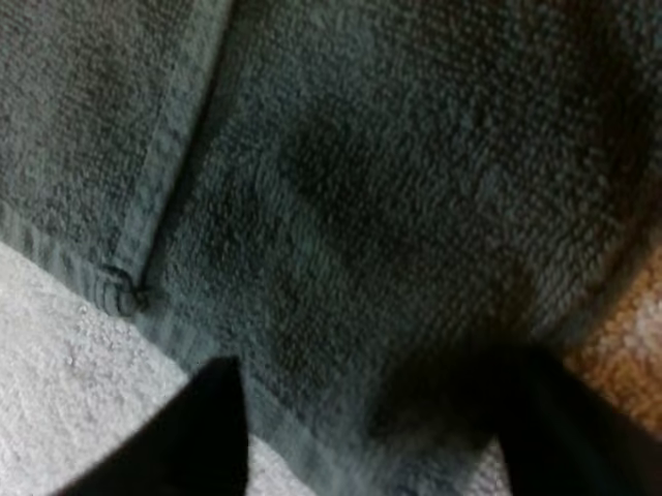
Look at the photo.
Operator: How far off is the towel at (341, 186) from whoever took this picture? [cm]
Robot: 12.0 cm from the camera.
Operator: Work out how far the spot at pixel (68, 376) is from the camera's viewpoint. [cm]
Robot: Somewhere near 17.1 cm.
Operator: Where along the depth axis is the spot at pixel (129, 315), counting from the camera? [cm]
Robot: Roughly 15.0 cm.
Operator: Is the spot at pixel (124, 246) more remote from the camera than the spot at pixel (502, 319)?
Robot: yes
Operator: How much further from the camera does the spot at pixel (224, 82) appear to be than the spot at pixel (574, 285)? [cm]
Robot: Roughly 2.5 cm farther from the camera.
Operator: Say the depth of the spot at pixel (522, 95). [cm]
Robot: It's about 10.3 cm away.
